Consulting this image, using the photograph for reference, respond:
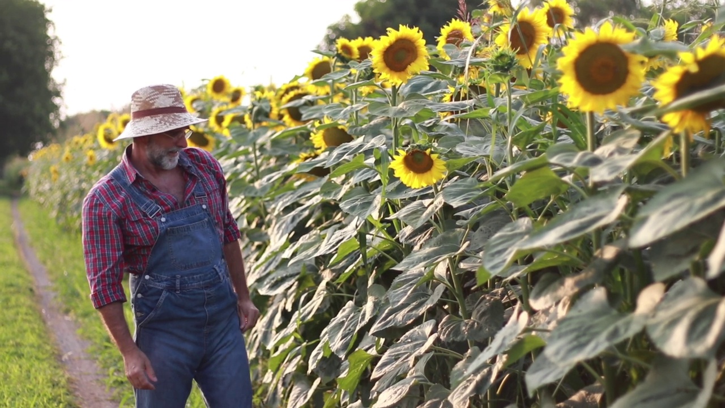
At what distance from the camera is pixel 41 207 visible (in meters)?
18.9

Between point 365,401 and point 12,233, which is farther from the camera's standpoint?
point 12,233

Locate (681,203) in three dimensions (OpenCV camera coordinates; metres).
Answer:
(0.50, 0.00, 1.41)

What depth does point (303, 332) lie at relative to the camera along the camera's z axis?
363 cm

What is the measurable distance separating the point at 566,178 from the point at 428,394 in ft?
2.90

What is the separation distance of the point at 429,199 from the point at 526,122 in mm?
377

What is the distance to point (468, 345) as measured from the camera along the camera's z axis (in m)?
2.50

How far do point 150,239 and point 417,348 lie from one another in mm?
1087

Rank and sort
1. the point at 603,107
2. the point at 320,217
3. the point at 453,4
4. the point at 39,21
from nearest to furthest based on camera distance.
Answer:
the point at 603,107 < the point at 320,217 < the point at 453,4 < the point at 39,21

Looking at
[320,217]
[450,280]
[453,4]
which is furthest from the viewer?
[453,4]

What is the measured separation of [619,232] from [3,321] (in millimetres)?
6176

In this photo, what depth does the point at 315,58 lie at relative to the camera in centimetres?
434

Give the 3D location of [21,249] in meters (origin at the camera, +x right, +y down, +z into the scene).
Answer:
(-4.74, 0.63, 12.42)

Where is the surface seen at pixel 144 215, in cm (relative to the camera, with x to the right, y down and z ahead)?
(-74, 4, 302)

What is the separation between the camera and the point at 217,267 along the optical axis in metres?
3.19

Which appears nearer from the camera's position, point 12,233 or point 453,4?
point 12,233

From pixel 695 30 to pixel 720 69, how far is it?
236 cm

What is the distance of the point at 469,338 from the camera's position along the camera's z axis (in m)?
2.33

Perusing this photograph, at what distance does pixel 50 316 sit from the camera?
24.8 ft

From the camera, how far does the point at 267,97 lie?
16.4ft

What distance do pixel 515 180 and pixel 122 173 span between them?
1439mm

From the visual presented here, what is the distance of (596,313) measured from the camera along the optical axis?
156 centimetres

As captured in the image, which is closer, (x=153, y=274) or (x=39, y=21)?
(x=153, y=274)
